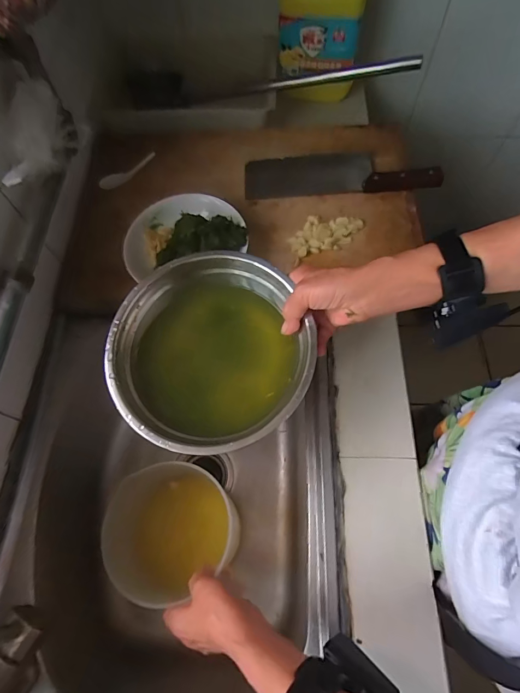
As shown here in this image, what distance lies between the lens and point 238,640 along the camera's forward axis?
0.348m

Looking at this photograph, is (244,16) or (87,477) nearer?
(87,477)

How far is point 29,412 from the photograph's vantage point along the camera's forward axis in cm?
53.0

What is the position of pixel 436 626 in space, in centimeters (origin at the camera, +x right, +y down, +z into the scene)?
(18.8, 29.8, 40.6)

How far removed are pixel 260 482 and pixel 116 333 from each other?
383 millimetres

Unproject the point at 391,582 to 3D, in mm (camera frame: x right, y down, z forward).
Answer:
(148, 265, 427)

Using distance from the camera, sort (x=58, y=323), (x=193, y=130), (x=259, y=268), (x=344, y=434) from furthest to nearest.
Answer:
1. (x=193, y=130)
2. (x=58, y=323)
3. (x=344, y=434)
4. (x=259, y=268)

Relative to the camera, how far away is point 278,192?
2.177 ft

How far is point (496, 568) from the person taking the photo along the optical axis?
0.318m

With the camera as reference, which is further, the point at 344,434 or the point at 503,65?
the point at 503,65

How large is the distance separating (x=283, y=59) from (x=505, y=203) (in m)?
0.711

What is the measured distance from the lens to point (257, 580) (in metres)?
0.590

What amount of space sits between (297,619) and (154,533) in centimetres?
24.8

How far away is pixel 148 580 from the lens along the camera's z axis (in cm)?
54.5

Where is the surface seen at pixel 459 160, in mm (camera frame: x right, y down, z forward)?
(492, -460, 938)

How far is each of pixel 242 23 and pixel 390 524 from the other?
2.913ft

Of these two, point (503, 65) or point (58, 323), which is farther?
point (503, 65)

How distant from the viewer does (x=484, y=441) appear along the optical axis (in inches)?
13.89

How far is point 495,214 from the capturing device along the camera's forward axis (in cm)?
104.8

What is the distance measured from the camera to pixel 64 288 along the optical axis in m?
0.577

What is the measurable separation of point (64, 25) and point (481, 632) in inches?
39.69

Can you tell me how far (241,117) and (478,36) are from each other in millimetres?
497

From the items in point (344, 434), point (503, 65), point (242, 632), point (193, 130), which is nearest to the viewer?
point (242, 632)
